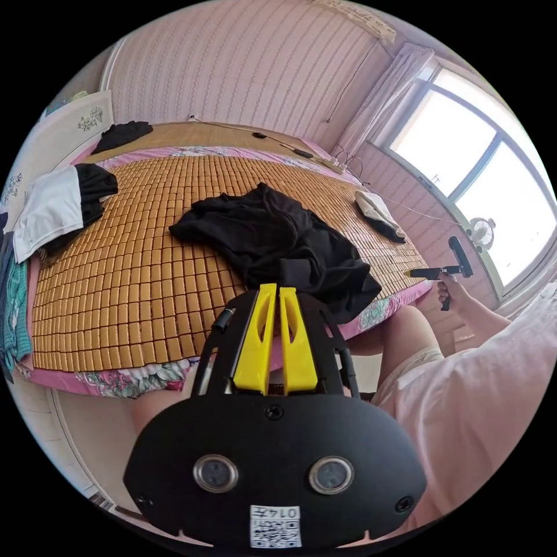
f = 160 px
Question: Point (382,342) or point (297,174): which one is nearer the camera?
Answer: Point (382,342).

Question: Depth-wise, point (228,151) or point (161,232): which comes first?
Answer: Point (161,232).

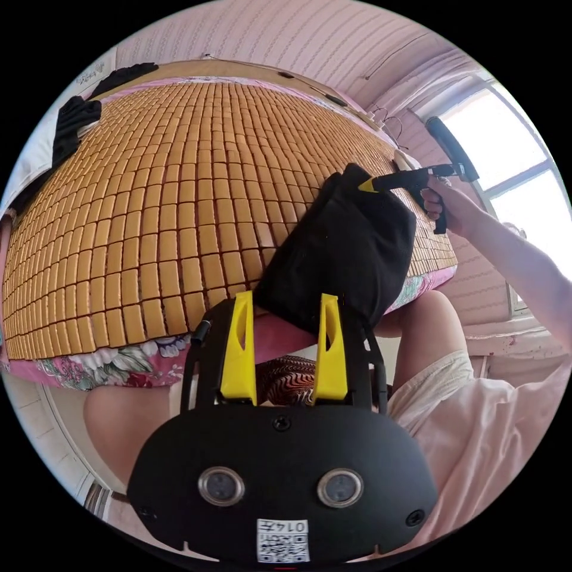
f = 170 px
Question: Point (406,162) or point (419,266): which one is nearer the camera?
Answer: Point (419,266).

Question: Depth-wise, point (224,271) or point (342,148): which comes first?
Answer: Point (224,271).

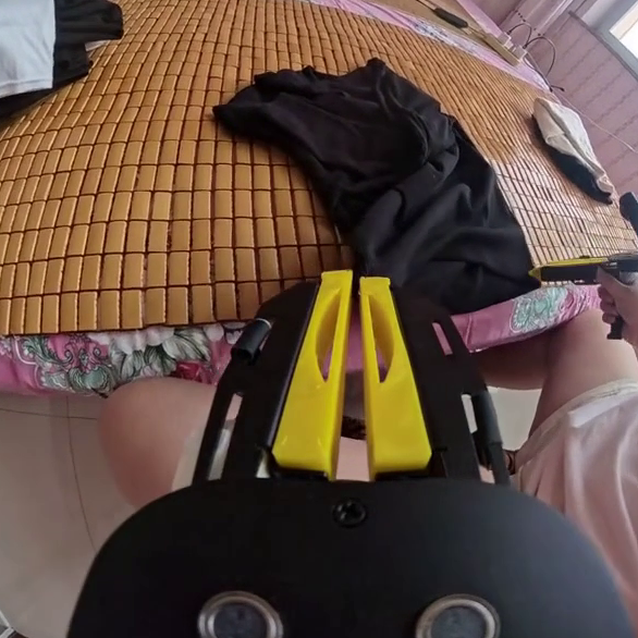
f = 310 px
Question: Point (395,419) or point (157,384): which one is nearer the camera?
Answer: Point (395,419).

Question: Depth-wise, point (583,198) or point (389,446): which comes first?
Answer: Point (389,446).

